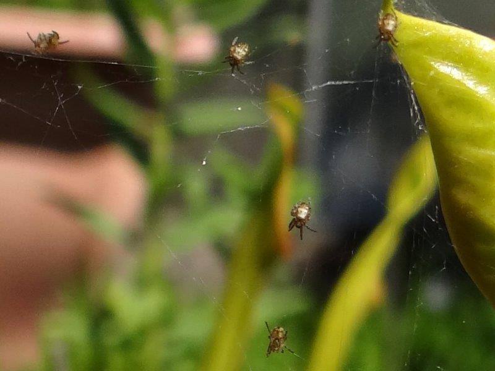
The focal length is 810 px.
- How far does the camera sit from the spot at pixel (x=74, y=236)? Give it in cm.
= 23.5
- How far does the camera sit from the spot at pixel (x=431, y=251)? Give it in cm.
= 20.9
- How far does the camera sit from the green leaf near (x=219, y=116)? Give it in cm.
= 21.2
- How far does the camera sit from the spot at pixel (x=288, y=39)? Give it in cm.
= 20.9
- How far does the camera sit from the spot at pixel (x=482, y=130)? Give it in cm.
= 14.9
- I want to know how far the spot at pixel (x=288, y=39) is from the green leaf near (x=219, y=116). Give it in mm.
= 27
